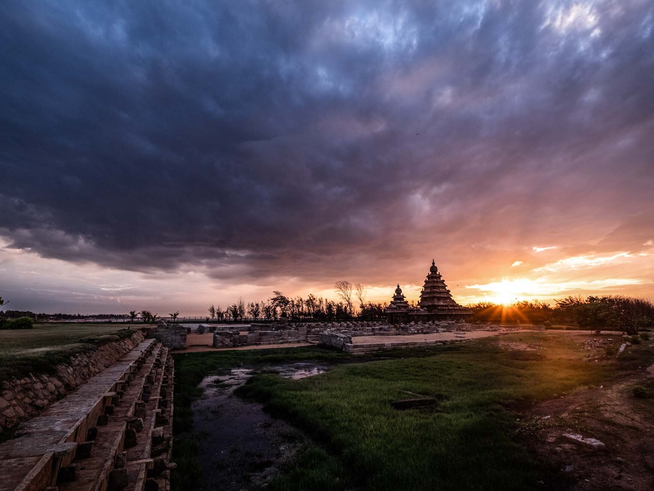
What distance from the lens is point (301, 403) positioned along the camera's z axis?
335 inches

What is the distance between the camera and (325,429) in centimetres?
676

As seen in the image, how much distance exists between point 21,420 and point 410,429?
6972 millimetres

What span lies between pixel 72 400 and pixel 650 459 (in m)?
10.2

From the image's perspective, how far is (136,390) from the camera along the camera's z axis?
749 cm

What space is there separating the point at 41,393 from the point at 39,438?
2.11 m

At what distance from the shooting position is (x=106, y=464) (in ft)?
11.4

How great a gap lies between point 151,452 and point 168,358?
1330 cm

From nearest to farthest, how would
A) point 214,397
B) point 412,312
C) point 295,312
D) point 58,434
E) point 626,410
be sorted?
point 58,434 → point 626,410 → point 214,397 → point 412,312 → point 295,312

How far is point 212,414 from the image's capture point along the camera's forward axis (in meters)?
8.44

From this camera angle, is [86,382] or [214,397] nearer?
[86,382]

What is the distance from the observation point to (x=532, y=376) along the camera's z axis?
11.5 meters

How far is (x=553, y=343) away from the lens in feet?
66.6

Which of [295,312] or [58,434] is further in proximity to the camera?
[295,312]

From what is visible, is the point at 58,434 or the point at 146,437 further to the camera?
the point at 146,437

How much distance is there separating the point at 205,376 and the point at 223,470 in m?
8.60

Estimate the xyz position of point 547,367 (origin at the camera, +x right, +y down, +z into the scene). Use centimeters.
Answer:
(944, 526, 1327)

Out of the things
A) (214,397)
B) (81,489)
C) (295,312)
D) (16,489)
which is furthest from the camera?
(295,312)

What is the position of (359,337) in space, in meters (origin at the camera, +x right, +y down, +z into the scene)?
(2.96, 8.55, 28.18)

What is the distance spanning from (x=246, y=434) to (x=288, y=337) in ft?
70.6

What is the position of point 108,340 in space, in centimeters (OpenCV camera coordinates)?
(-859, 377, 1165)

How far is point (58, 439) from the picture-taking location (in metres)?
3.89

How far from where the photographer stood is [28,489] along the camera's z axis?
8.70ft
